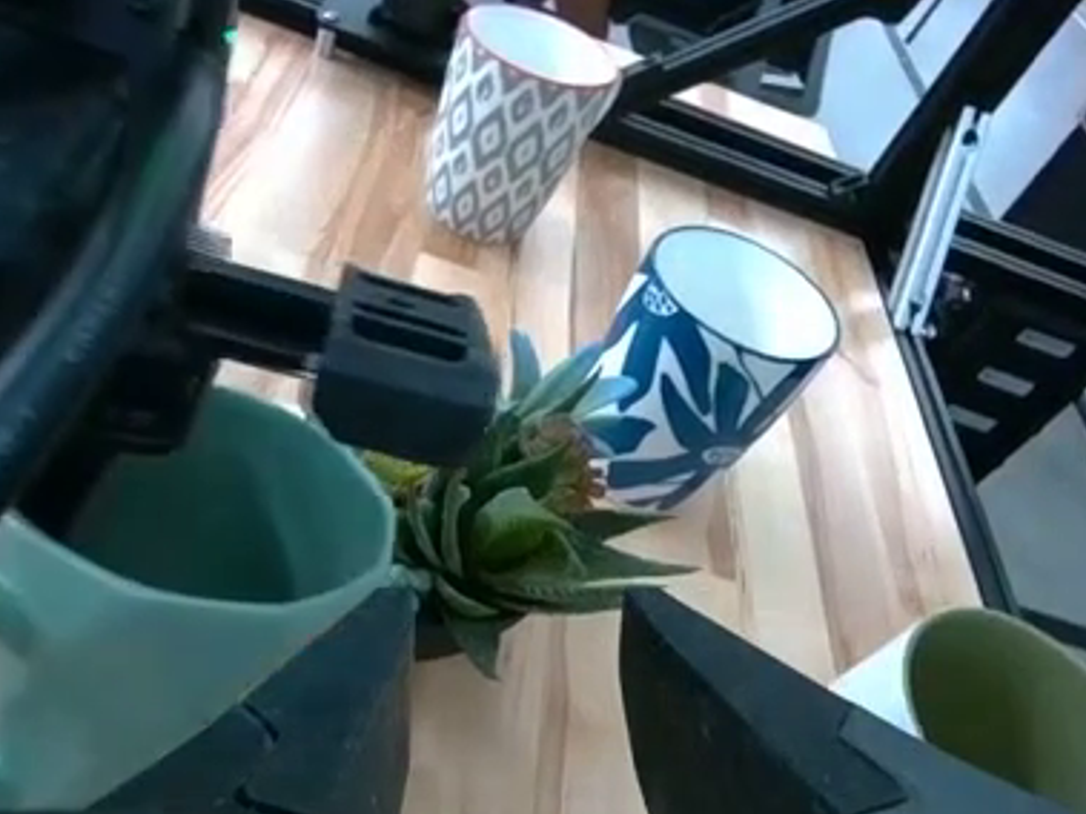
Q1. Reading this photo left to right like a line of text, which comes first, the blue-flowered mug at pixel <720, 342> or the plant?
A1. the plant

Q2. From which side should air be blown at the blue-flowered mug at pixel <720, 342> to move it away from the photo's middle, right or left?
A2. left

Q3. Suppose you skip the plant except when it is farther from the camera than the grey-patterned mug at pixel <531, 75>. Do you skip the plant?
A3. yes

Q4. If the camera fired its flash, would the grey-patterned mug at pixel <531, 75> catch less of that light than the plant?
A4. yes

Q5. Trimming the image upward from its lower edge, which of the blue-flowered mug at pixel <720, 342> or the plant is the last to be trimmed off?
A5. the blue-flowered mug

